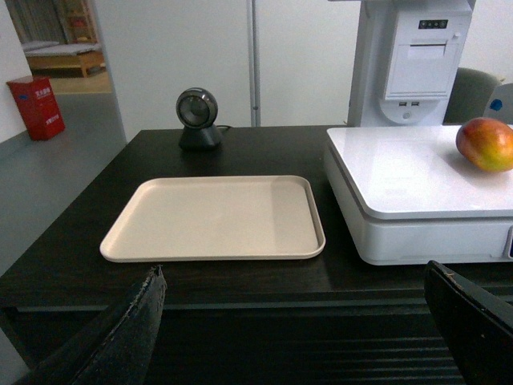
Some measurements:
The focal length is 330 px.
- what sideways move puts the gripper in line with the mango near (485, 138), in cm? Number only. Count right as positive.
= +27.4
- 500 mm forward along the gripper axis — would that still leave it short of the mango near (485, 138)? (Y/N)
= N
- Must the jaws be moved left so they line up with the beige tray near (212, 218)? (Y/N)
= Y
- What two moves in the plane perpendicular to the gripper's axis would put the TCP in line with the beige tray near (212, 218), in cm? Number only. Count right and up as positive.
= -8.4, -20.7
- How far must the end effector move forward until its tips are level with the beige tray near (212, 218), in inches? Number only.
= 13.3
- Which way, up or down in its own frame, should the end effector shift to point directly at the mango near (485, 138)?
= down
